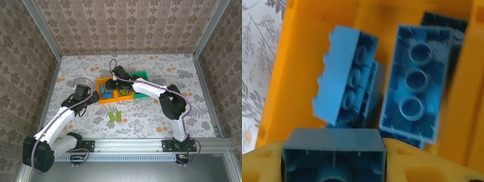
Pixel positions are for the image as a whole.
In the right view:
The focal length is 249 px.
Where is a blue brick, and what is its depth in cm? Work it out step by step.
Location: (334, 173)
Endpoints: (282, 169), (385, 169)
Size in the image = 385 − 282 = 103 px
Physical size ≈ 2.9 cm
Distance = focal length × physical size ÷ size in the image = 249 × 2.9 ÷ 103 = 7.0 cm
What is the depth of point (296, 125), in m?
0.176
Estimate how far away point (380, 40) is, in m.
0.207
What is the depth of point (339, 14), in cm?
19.4
